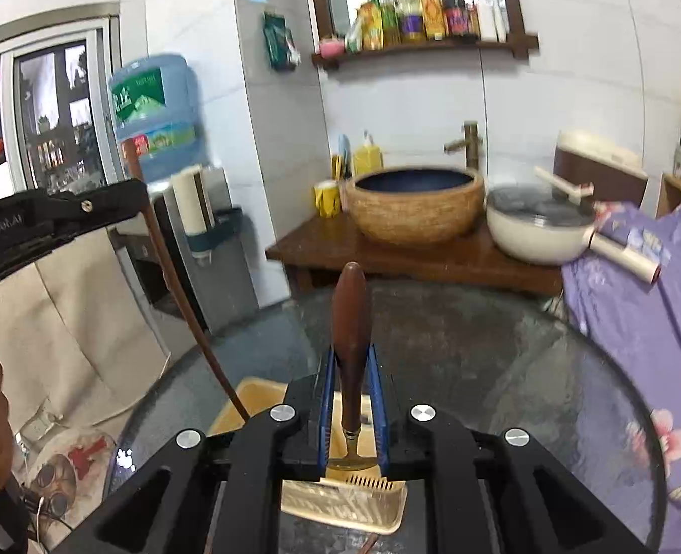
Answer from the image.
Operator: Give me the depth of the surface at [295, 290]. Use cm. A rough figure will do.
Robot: 104 cm.
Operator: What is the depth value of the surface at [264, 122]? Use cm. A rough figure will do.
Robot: 81 cm.
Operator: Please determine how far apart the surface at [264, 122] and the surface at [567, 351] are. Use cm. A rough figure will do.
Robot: 92 cm.
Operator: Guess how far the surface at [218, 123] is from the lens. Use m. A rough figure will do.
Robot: 0.81 m.
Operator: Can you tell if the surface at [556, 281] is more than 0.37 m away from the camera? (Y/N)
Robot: Y.
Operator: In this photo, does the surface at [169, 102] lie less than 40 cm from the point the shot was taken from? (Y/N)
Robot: N.
